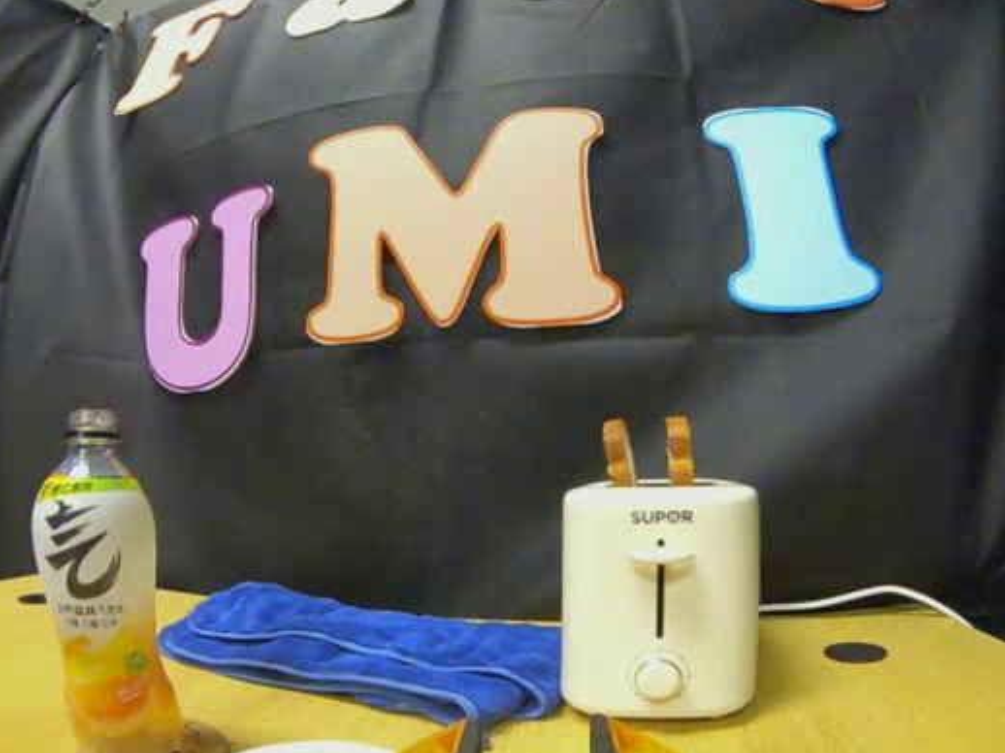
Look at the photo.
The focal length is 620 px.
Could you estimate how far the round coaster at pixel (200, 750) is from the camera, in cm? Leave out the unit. 30.0
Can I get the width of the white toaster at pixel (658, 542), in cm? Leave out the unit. 12.8
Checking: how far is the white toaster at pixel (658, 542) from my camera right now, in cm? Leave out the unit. 37.6
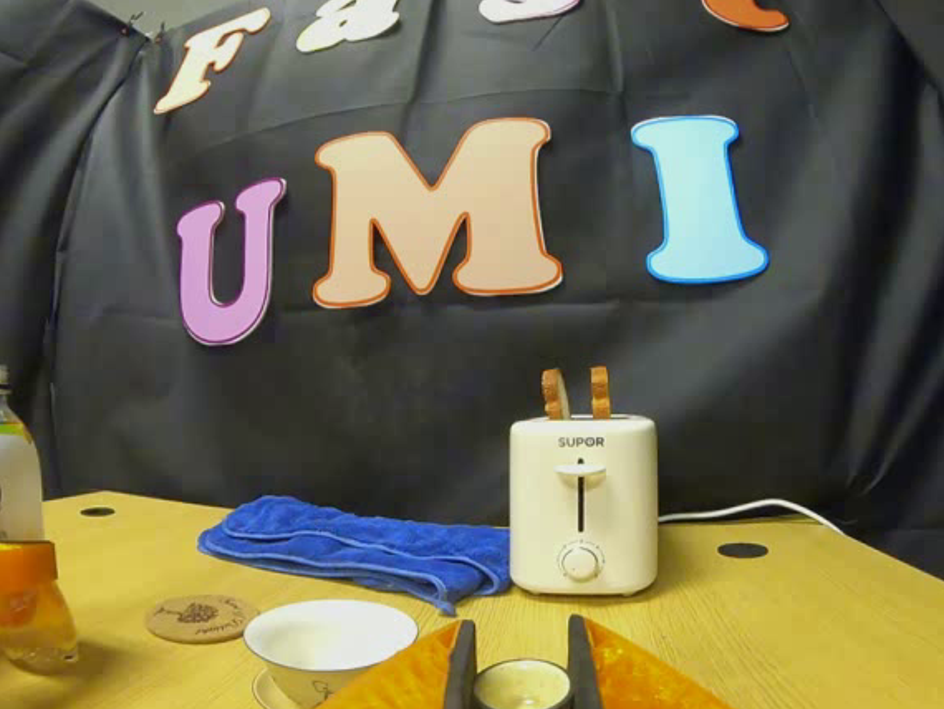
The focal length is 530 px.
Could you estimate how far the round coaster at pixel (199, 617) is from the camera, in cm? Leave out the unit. 33.6
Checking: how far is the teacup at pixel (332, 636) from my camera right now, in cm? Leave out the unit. 25.7
